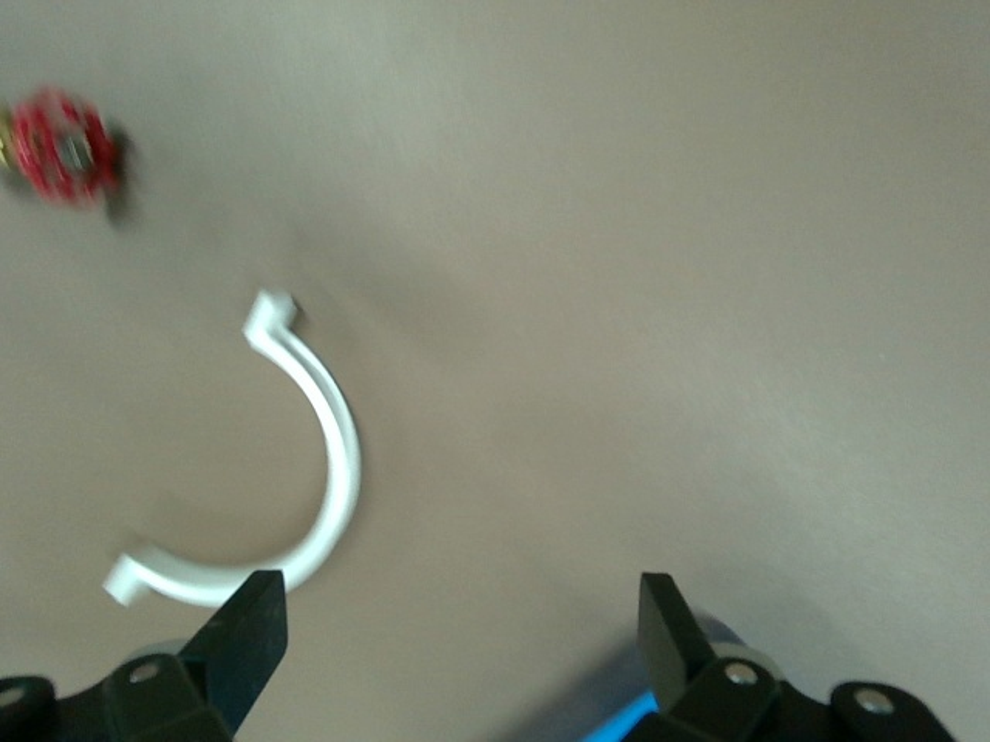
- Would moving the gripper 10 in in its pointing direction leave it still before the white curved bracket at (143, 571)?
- No
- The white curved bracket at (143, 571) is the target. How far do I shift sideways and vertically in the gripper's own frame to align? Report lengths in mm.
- 191 mm to the left, then 62 mm down
